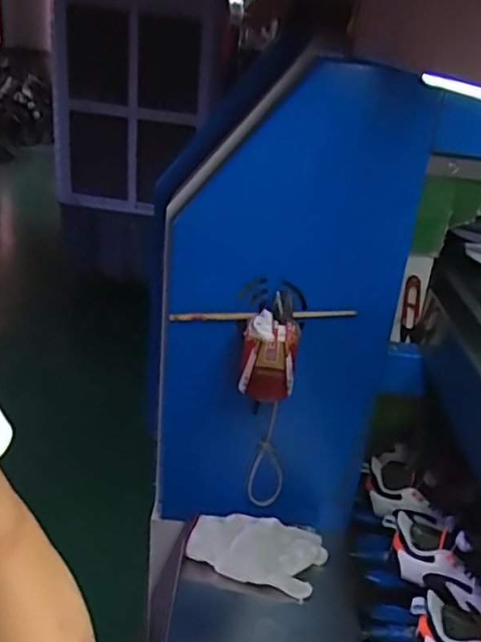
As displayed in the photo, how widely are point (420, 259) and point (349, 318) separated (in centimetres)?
11.3

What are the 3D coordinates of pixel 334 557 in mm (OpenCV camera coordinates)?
(138, 348, 907)

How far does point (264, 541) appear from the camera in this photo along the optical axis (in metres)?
0.831

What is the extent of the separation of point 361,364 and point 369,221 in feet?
0.826

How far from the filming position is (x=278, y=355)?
72.2cm

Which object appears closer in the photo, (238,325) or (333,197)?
(238,325)

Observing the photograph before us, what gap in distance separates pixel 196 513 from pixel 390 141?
56.5cm

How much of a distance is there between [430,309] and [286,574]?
0.391m

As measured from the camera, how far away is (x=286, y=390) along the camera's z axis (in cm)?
74.1

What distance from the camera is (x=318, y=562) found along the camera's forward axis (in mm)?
839

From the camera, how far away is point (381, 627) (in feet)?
2.590

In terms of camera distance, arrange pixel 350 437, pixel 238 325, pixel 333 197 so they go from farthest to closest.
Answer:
pixel 333 197 → pixel 350 437 → pixel 238 325

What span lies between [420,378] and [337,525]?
0.276m

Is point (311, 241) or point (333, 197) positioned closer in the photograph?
point (333, 197)

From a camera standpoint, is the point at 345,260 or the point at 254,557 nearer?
the point at 254,557

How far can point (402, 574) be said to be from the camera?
2.807ft

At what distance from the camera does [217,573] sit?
81.7 centimetres

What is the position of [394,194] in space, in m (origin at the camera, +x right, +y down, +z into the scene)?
(0.210, -0.173, 0.866)

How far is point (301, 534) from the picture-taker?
84.5 cm

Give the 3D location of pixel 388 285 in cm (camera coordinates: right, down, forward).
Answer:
(24.0, -5.7, 101.8)

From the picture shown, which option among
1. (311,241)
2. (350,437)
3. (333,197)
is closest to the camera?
(350,437)

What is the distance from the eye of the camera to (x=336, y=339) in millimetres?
791

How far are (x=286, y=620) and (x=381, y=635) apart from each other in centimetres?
13.7
